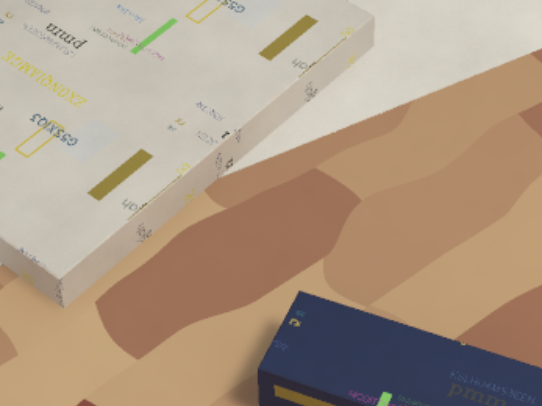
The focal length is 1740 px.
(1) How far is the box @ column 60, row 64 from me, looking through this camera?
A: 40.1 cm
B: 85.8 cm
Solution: B
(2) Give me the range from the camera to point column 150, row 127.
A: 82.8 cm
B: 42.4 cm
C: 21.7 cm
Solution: A
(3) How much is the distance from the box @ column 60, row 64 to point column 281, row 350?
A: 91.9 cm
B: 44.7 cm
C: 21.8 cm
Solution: C
